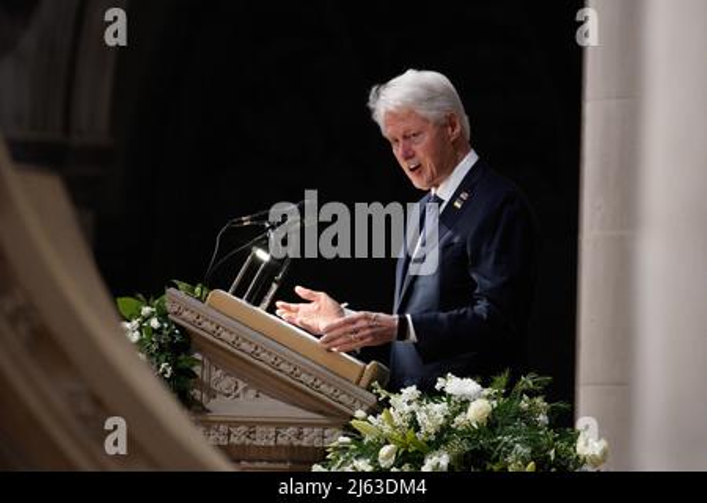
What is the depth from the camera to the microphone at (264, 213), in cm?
1523.4
